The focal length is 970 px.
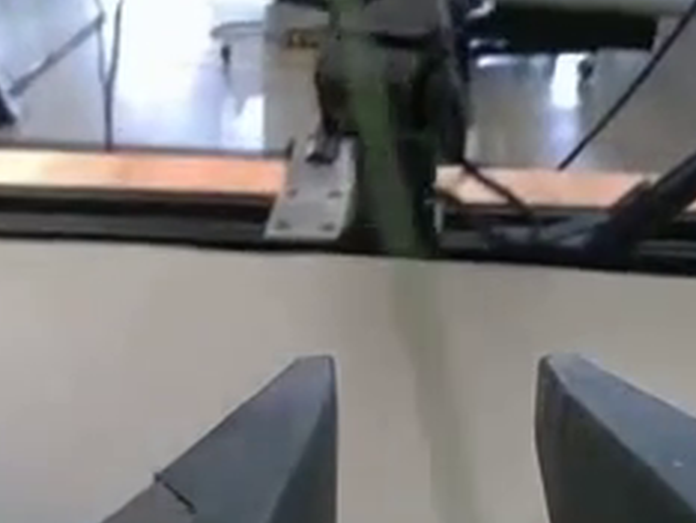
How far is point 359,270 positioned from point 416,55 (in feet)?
0.46

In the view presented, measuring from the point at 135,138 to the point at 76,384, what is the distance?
2.71 m

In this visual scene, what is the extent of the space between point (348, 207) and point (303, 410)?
58.6 centimetres

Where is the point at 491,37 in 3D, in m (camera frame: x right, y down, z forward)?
(0.166, -0.259, 1.114)

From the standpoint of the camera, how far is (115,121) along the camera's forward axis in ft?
10.70

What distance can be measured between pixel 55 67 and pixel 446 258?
11.262 ft

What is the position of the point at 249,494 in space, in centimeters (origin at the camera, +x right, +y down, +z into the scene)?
(-0.7, 1.7, 7.2)

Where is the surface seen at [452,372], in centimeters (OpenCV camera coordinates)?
(5.7, 6.0, 52.7)

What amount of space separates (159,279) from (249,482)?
55.1 centimetres

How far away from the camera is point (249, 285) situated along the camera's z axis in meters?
0.61

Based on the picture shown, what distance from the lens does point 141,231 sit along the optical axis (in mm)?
661

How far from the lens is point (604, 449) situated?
84 mm

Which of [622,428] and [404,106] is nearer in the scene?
[622,428]

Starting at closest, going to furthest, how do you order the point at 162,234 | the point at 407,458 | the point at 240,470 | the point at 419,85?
1. the point at 240,470
2. the point at 407,458
3. the point at 419,85
4. the point at 162,234

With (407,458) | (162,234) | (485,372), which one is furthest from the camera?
(162,234)

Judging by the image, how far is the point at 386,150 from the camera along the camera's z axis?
0.62 metres

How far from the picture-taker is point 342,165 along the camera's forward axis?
2.411 ft

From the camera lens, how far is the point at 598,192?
72.6 centimetres

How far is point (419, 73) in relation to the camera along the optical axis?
1.903 feet

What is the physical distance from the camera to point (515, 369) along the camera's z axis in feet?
1.74

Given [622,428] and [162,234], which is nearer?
[622,428]

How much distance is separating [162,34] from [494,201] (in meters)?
3.63

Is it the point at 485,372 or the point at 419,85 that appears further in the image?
the point at 419,85
